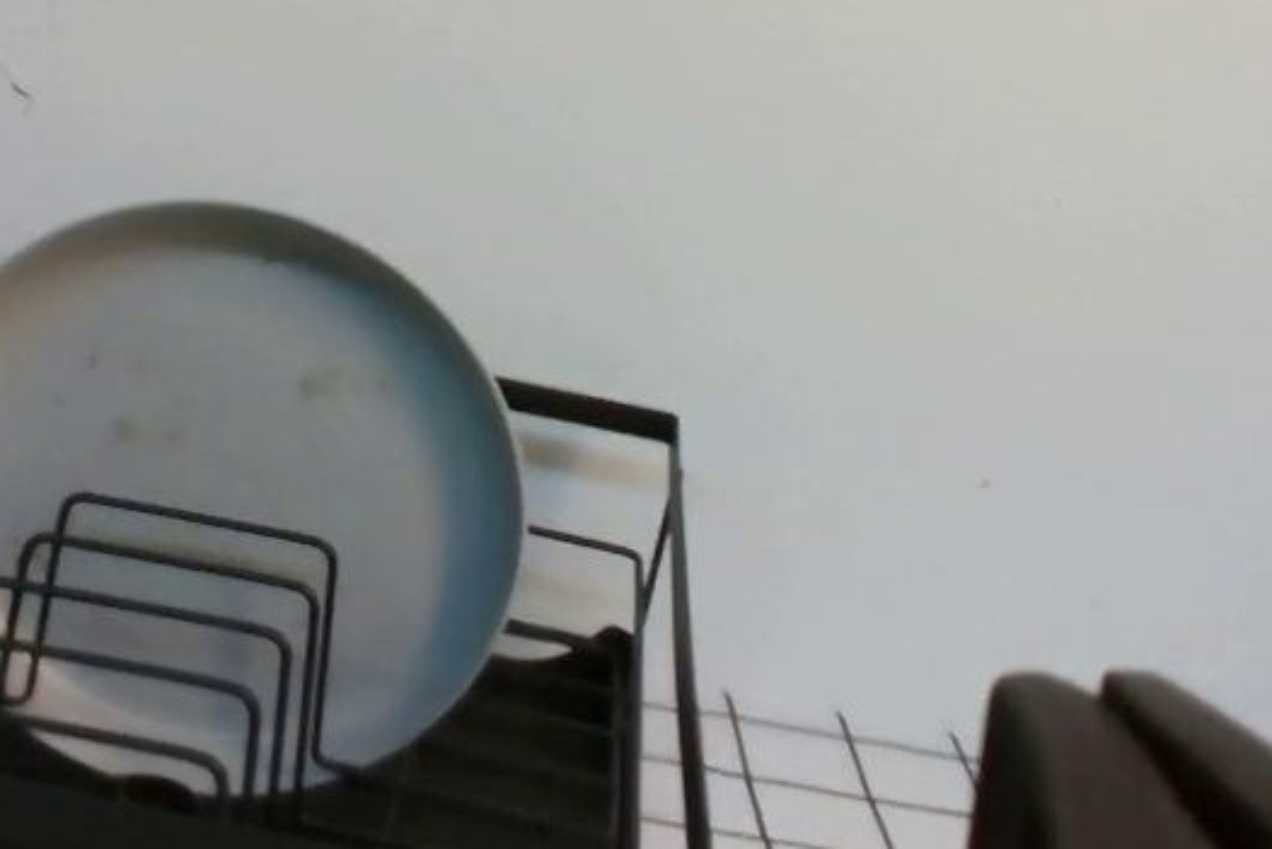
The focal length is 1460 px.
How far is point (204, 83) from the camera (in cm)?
53.2
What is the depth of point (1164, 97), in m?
0.518
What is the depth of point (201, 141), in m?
0.536
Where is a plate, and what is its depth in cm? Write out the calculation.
Position in the image: (216, 364)
Opposite edges: (156, 774), (264, 214)
Size in pixels = √((264 − 156)² + (774 − 214)²) = 570 px
Physical size ≈ 17.3 cm
Depth = focal length × physical size / size in pixels = 1460 × 17.3 / 570 = 44.3 cm
